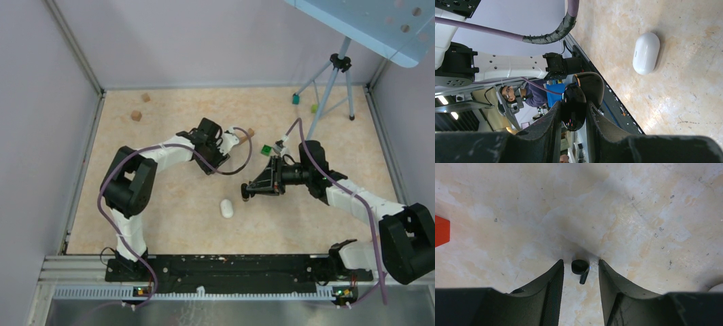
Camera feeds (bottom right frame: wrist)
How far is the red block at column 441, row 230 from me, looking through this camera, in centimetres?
14.0
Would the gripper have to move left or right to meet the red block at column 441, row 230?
left
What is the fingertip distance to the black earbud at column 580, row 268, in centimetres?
0.5
